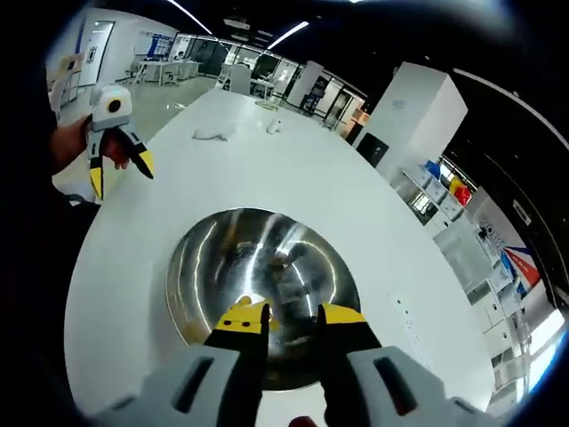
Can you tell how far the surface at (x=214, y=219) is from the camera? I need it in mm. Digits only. 192
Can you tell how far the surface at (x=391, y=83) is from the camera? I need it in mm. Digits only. 2398
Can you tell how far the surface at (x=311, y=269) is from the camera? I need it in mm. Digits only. 212
